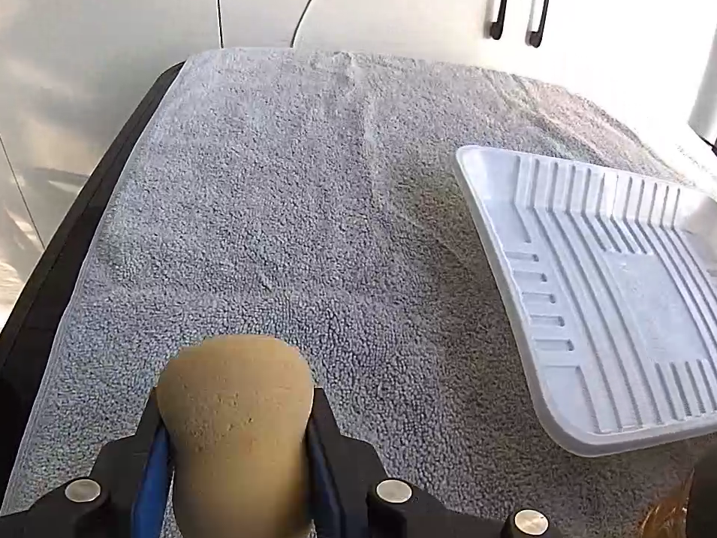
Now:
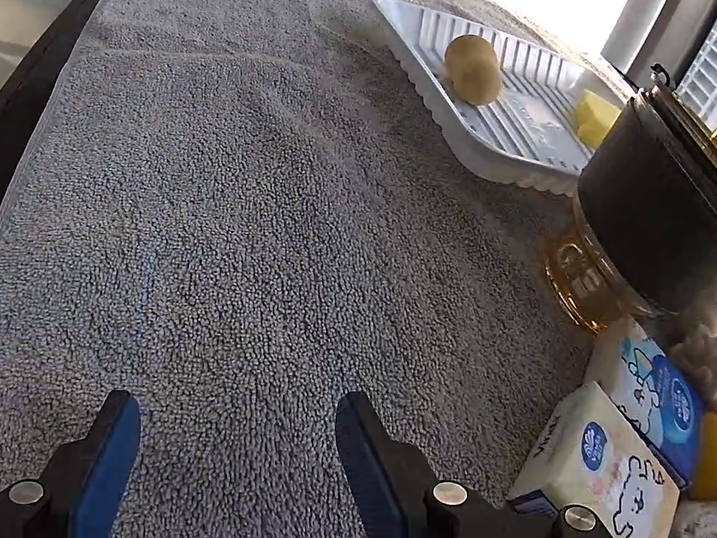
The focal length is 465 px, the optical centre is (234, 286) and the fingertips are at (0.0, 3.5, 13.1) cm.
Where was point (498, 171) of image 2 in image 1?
[591, 449]
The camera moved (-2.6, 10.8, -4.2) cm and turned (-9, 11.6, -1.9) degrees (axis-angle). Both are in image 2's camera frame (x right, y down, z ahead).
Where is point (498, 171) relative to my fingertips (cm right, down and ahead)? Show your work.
Match in image 1: (591, 449)
Lens distortion: too large to triangulate
Depth by eye ~ 20.7 cm
Right of the camera ~ 13.6 cm
Down from the camera ~ -5.9 cm
From the fingertips = (right, down, depth) - fingertips = (13.6, -5.9, 20.7) - (0.0, 3.5, 13.1) = (13.6, -9.4, 7.6) cm
Between the fingers? no
